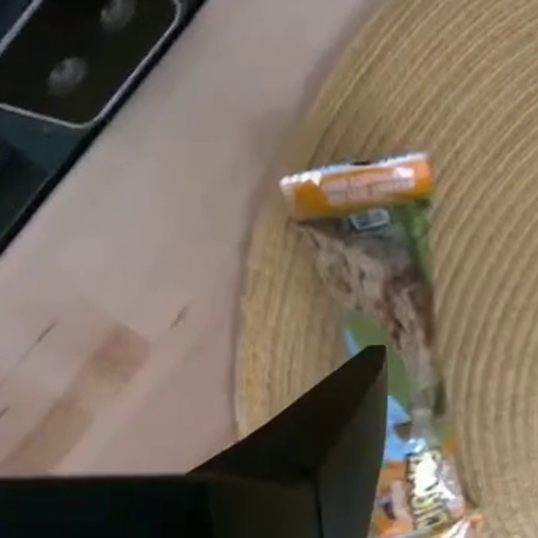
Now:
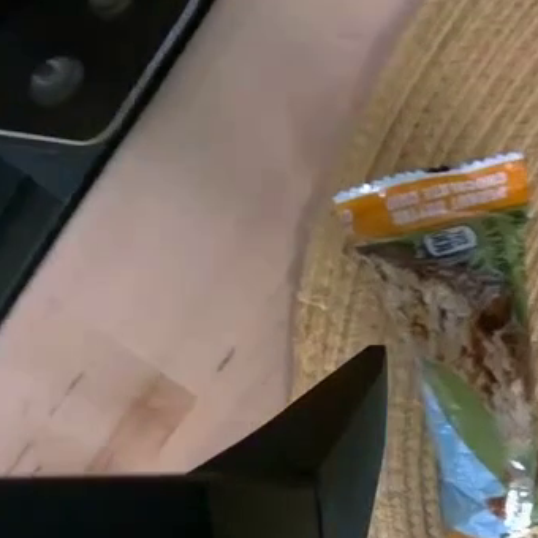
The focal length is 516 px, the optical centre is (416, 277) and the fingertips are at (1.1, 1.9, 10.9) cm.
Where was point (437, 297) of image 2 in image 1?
[359, 261]
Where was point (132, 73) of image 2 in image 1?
[123, 73]
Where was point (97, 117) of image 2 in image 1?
[90, 107]
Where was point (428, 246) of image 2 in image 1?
[352, 221]
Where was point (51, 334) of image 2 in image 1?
[27, 290]
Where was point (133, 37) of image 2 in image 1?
[130, 46]
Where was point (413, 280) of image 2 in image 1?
[340, 247]
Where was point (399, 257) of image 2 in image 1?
[330, 229]
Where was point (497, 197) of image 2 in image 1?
[407, 187]
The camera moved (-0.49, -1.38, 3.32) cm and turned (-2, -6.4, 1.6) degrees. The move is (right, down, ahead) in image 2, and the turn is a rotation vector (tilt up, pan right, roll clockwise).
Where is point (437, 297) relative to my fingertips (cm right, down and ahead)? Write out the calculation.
Match in image 1: (359, 261)
Lens distortion: small
Without the rotation = (359, 261) rotated by (2, 6.4, -1.6) degrees = (416, 244)
Shift in y = 244 − 297 = -53 px
Pixels from centre = 244 − 277 = -33 px
Depth = (focal length × move down − pixels from centre × move ahead) / shift = (516 × (-1.38) − (-33) × 3.32) / (-53) = (-712.08 − (-109.56)) / (-53) = -602.52 / (-53) = 11.4 cm
Right of the camera = (x − centre x) × depth / focal length = (437 − 416) × 11.4 / 516 = 0.5 cm
Down from the camera = (y − centre y) × depth / focal length = (297 − 277) × 11.4 / 516 = 0.4 cm
From the fingertips = (right, down, depth) − fingertips = (0.5, 0.4, 11.4) − (1.1, 1.9, 10.9) = (-0.6, -1.5, 0.5) cm
Would closing now pinch that exact spot? maybe
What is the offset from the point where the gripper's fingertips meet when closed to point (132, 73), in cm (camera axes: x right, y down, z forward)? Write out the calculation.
Match in image 1: (123, 73)
Lens distortion: small
Without the rotation = (123, 73) rotated by (2, 6.4, -1.6) degrees = (186, 71)
Shift in x = 186 − 132 = 54 px
Pixels from centre = 186 − 416 = -230 px
Depth = (focal length × move right − pixels from centre × move ahead) / shift = (516 × (-0.49) − (-230) × 3.32) / 54 = (-252.84 − (-763.6)) / 54 = 510.76 / 54 = 9.5 cm
Right of the camera = (x − centre x) × depth / focal length = (132 − 416) × 9.5 / 516 = -5.2 cm
Down from the camera = (y − centre y) × depth / focal length = (73 − 277) × 9.5 / 516 = -3.8 cm
From the fingertips = (right, down, depth) − fingertips = (-5.2, -3.8, 9.5) − (1.1, 1.9, 10.9) = (-6.3, -5.7, -1.4) cm
Would closing now pinch that exact spot? no
